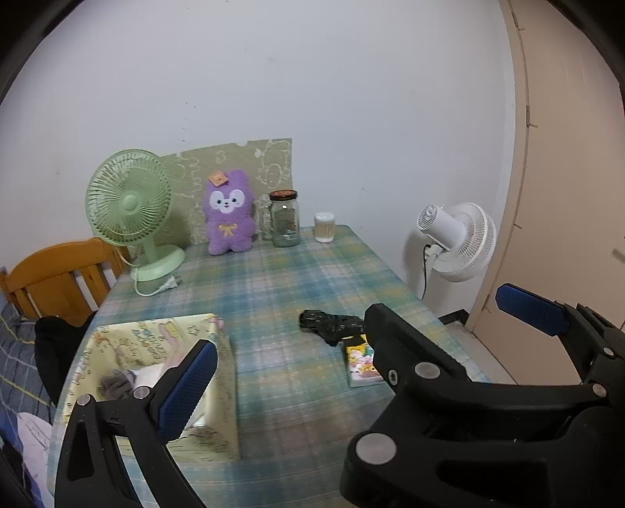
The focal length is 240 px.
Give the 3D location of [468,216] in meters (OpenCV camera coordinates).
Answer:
(0.519, -0.194, 0.681)

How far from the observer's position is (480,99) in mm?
623

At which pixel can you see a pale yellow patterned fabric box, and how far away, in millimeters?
[157, 336], 254 millimeters

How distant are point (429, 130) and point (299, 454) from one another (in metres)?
0.940

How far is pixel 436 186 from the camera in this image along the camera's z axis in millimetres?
797

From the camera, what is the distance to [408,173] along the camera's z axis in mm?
741

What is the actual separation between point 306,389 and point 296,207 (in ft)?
1.443

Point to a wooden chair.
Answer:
(54, 277)

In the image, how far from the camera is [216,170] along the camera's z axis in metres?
0.585

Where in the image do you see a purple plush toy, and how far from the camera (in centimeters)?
(228, 213), 56.5 centimeters

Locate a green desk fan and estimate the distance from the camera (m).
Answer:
[131, 213], 0.380 m

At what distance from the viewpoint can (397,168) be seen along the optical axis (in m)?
0.722

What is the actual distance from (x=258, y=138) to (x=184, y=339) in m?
0.546

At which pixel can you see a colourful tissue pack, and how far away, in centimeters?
(361, 362), 29.8 centimeters

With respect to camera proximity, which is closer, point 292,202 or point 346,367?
point 346,367

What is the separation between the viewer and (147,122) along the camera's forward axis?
17.22 inches

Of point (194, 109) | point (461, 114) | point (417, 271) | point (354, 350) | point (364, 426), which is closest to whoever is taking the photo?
point (364, 426)

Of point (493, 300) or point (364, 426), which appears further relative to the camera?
point (493, 300)

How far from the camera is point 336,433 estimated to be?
0.765 ft

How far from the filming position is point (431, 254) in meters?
0.736

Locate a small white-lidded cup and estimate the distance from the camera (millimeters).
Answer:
(324,226), 632 millimeters

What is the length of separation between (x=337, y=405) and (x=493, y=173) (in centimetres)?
117.9

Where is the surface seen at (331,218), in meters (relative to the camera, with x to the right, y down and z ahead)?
(0.044, -0.147, 0.628)
